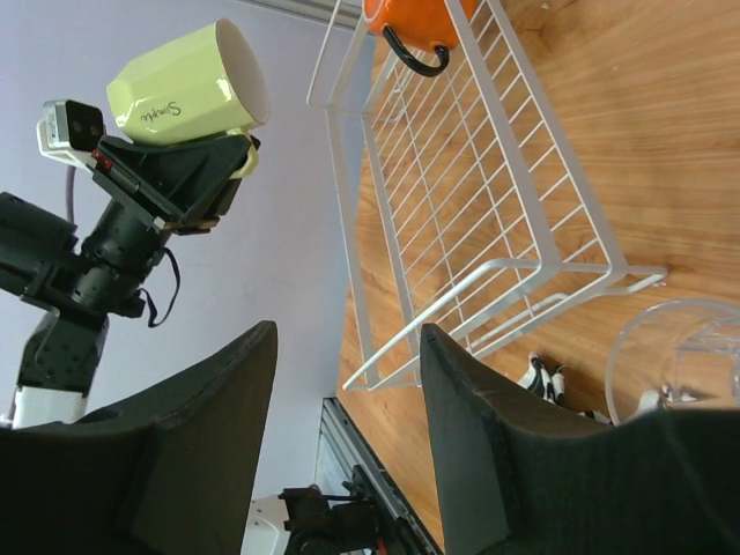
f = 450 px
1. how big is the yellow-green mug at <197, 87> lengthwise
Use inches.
5
